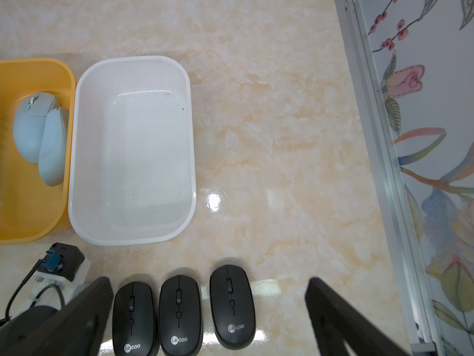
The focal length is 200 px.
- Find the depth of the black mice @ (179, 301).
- 27.3 cm or so.
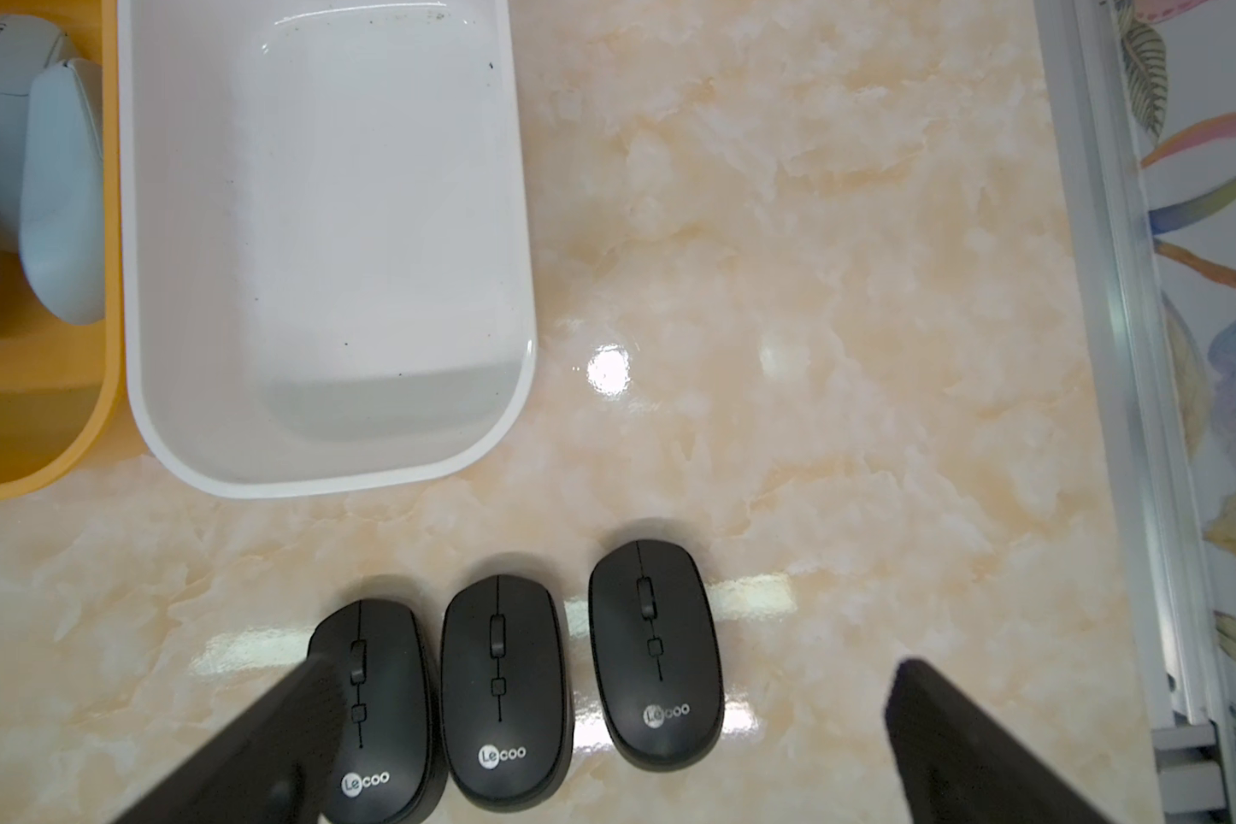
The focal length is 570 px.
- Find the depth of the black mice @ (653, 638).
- 26.0 cm or so.
